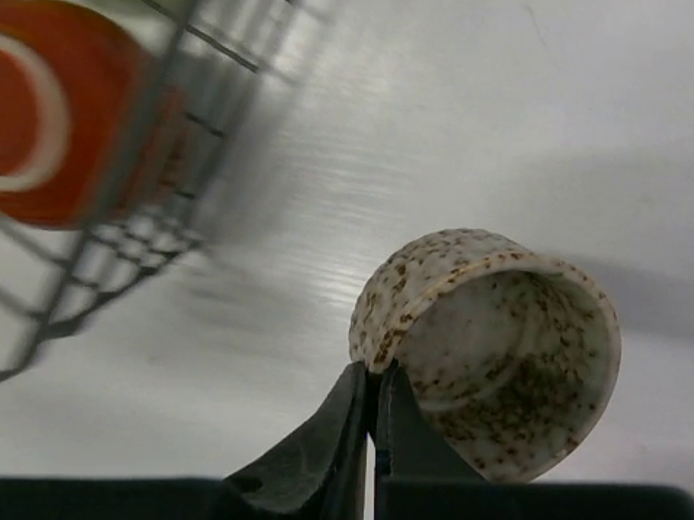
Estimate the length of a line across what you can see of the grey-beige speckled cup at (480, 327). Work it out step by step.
Real size ≈ 7.6 cm
Opposite edges: (396, 252), (592, 426)
Size in pixels = sqrt((592 - 396)^2 + (426 - 252)^2) = 262 px
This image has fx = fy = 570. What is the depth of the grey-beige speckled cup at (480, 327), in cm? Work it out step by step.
Distance = focal length * real size / size in pixels = 570 * 7.6 / 262 = 16.5 cm
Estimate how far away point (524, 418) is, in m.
0.180
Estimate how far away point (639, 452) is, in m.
0.254
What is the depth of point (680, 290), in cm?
23.4
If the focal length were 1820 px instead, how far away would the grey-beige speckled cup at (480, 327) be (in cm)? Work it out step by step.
Distance = focal length * real size / size in pixels = 1820 * 7.6 / 262 = 52.8 cm
